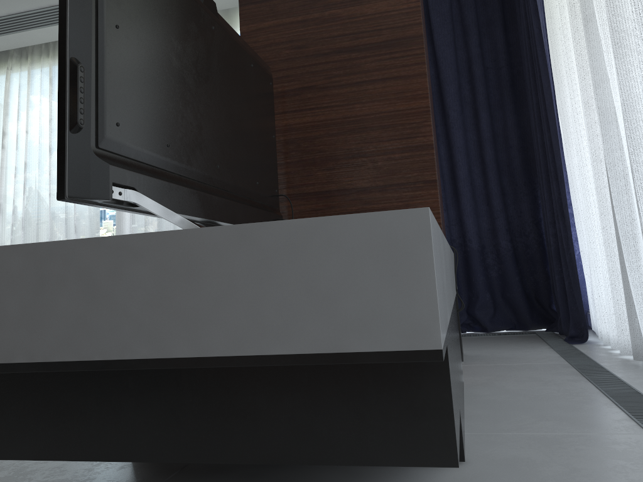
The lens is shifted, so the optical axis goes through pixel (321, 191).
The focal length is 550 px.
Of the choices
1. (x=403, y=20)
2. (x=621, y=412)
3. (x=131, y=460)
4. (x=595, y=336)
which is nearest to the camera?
(x=131, y=460)

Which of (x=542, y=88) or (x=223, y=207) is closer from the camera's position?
(x=223, y=207)

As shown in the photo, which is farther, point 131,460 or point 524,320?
point 524,320

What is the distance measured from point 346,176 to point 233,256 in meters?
1.47

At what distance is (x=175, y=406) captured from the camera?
38.8 inches

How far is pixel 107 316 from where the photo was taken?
84cm

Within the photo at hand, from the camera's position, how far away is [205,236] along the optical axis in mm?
823

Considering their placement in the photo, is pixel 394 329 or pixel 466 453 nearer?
pixel 394 329

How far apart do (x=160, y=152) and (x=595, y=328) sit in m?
2.58

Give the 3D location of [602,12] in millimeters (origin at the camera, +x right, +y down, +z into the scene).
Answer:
(1142, -729, 2255)

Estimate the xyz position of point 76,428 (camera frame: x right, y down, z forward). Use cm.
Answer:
(-45, 44, 103)

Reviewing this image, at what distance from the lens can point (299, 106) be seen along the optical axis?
2346mm

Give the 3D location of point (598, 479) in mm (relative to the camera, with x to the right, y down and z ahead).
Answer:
(534, 557, 1072)

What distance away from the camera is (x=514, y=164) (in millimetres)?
3698

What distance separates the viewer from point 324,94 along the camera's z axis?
2324 mm

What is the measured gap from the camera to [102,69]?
111 cm

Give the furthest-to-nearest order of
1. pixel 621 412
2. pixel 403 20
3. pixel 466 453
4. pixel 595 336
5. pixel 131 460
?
pixel 595 336 > pixel 403 20 > pixel 621 412 > pixel 466 453 > pixel 131 460

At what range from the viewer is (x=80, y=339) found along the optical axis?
0.85 meters

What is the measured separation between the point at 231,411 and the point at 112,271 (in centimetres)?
32

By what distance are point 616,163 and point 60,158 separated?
6.76ft

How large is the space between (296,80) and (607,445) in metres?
1.70

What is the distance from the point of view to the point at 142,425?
99cm

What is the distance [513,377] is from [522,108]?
2.19 metres
